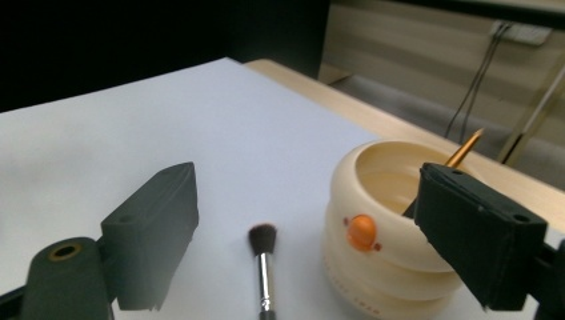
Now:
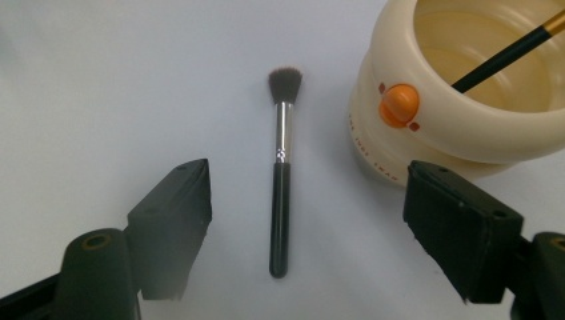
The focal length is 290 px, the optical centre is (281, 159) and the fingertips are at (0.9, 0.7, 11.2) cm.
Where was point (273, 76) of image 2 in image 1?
[252, 232]
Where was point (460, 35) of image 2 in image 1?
[393, 189]
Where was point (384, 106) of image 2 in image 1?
[351, 235]
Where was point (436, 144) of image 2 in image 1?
[399, 261]
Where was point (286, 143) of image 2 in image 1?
[269, 291]
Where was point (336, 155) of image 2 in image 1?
[317, 299]
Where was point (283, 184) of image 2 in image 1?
out of view
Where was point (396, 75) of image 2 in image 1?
[354, 210]
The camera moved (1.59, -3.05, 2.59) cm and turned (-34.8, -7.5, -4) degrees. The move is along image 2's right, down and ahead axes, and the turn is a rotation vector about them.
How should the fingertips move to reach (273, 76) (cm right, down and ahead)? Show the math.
Match in image 1: (252, 232)
Lens distortion: small
Corrected for the turn = (252, 232) rotated by (34.8, 7.5, 4) degrees = (292, 49)
Disparity in y = 49 - 76 = -27 px
Pixels from centre = 49 - 159 = -110 px
Depth = (focal length · move down - pixels from centre · move ahead) / disparity = (290 · (-3.05) - (-110) · 2.59) / (-27) = (-884.5 - (-284.9)) / (-27) = -599.6 / (-27) = 22.2 cm
Right of the camera = (x - centre x) · depth / focal length = (273 - 281) · 22.2 / 290 = -0.6 cm
Down from the camera = (y - centre y) · depth / focal length = (76 - 159) · 22.2 / 290 = -6.4 cm
Offset = (right, down, depth) - fingertips = (-0.6, -6.4, 22.2) - (0.9, 0.7, 11.2) = (-1.5, -7.1, 11.0) cm
Between the fingers? no
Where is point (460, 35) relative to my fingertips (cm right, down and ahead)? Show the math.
Match in image 1: (393, 189)
Lens distortion: small
Corrected for the turn = (393, 189) rotated by (34.8, 7.5, 4) degrees = (463, 6)
Disparity in y = 6 - 35 = -29 px
Pixels from centre = 6 - 159 = -153 px
Depth = (focal length · move down - pixels from centre · move ahead) / disparity = (290 · (-3.05) - (-153) · 2.59) / (-29) = (-884.5 - (-396.27)) / (-29) = -488.23 / (-29) = 16.8 cm
Right of the camera = (x - centre x) · depth / focal length = (460 - 281) · 16.8 / 290 = 10.4 cm
Down from the camera = (y - centre y) · depth / focal length = (35 - 159) · 16.8 / 290 = -7.2 cm
Offset = (right, down, depth) - fingertips = (10.4, -7.2, 16.8) - (0.9, 0.7, 11.2) = (9.5, -7.9, 5.6) cm
Between the fingers? no
